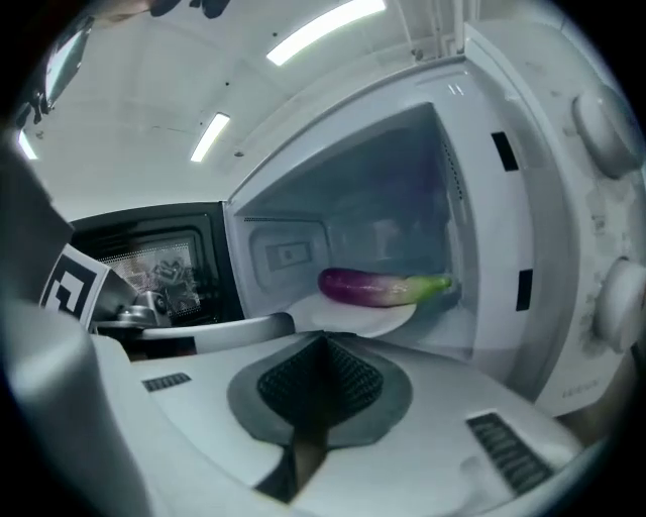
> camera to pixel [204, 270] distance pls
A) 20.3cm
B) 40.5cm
A
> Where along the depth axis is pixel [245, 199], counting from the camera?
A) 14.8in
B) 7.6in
B
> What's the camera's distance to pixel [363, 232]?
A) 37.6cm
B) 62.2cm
A
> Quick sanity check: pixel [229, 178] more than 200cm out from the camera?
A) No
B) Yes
B
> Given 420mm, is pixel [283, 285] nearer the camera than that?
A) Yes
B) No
A
